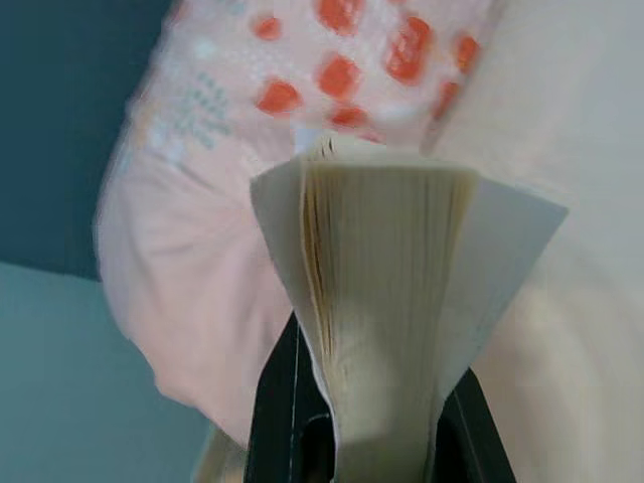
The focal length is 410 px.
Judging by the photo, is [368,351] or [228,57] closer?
[368,351]

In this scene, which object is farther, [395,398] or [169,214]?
[169,214]

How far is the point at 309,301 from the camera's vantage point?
0.203 ft

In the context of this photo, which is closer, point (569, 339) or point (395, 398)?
point (395, 398)

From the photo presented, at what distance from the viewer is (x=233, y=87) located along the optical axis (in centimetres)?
25.9

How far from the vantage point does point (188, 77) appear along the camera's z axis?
27.2 cm

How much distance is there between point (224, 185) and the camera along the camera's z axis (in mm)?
250

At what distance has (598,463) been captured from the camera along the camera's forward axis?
0.182m

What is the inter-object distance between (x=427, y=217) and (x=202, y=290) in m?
0.218

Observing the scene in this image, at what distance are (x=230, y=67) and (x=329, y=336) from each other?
24.4 centimetres

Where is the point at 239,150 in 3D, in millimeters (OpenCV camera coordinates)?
(-51, -54, 251)

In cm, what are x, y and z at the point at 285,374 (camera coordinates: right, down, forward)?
(-0.6, 2.4, 7.0)

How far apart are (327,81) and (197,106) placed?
8.6cm

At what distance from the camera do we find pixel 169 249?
0.262 meters

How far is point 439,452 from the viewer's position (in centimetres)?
6.6

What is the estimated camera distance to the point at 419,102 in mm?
286

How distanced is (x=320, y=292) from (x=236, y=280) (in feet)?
0.661

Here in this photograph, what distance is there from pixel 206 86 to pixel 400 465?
257 mm

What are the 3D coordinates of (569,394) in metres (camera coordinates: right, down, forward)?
(0.121, 0.077, 0.197)

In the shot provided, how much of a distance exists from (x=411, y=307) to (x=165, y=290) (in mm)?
230

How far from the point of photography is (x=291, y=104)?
25.4 cm
